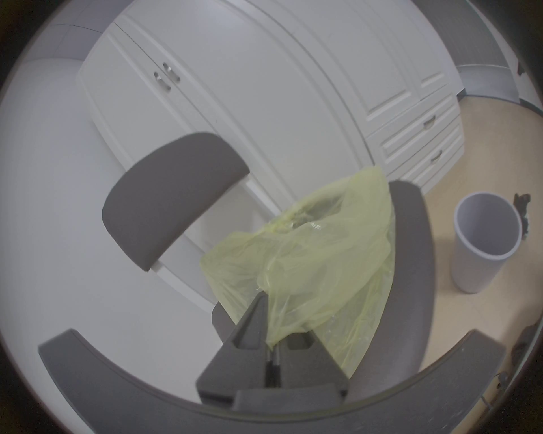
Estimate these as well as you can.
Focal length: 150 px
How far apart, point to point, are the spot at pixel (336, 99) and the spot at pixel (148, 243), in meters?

0.658 meters

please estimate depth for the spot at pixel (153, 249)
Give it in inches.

9.9 inches

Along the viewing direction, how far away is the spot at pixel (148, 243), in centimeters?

24.6 centimeters

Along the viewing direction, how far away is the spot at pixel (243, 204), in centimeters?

53.3 centimeters

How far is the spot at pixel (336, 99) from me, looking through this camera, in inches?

14.8 inches

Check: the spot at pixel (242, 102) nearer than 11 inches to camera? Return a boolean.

False

